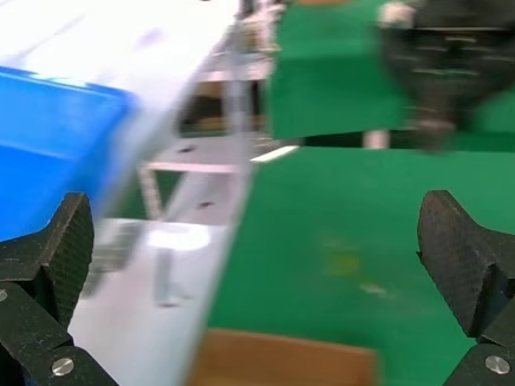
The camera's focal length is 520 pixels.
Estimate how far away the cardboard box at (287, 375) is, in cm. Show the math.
Physical size ≈ 19.0 cm
Edge pixels: (191, 375), (377, 375)
Size in pixels = 377 − 191 = 186 px
Distance from the camera = focal length × physical size / size in pixels = 520 × 19.0 / 186 = 53.1 cm
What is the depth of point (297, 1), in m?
1.560
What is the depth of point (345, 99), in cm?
135.4
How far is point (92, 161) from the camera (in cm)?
31.8
